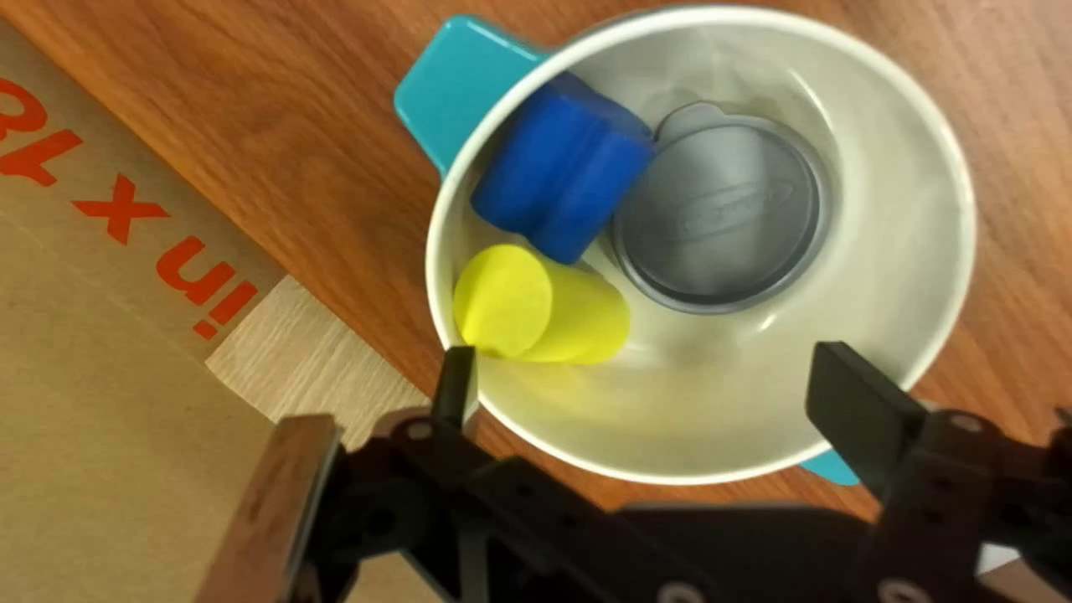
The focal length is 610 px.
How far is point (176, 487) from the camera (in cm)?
19.4
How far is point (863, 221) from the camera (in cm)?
17.3
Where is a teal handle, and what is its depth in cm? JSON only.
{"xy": [474, 61], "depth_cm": 13.1}
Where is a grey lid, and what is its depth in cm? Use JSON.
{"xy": [720, 219], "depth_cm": 19.3}
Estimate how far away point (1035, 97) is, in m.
0.175
